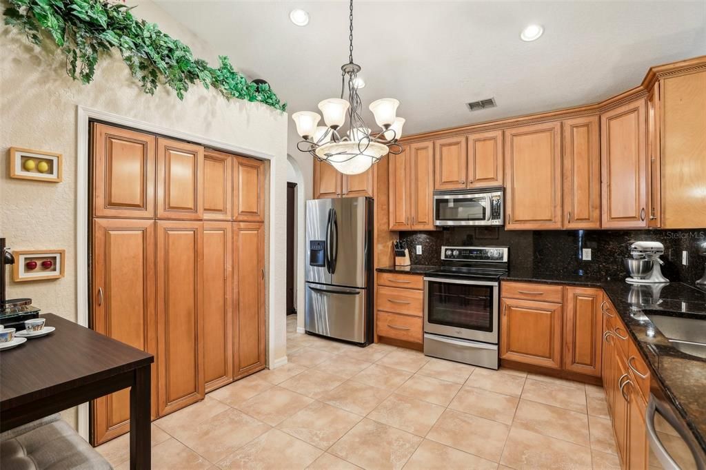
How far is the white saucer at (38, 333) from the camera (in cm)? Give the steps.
Opposite edges: (15, 336), (55, 329)
Physical size ≈ 15.3 cm
Size in the image = √((55 - 15)² + (336 - 329)²) = 41 px
Focal length ≈ 340 px
Distance = focal length × physical size / size in the image = 340 × 15.3 / 41 = 126.9 cm
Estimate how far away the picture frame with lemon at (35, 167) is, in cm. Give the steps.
Opposite edges: (7, 162), (62, 167)
Physical size ≈ 28.5 cm
Size in the image = √((62 - 7)² + (167 - 162)²) = 55 px
Distance = focal length × physical size / size in the image = 340 × 28.5 / 55 = 176.2 cm
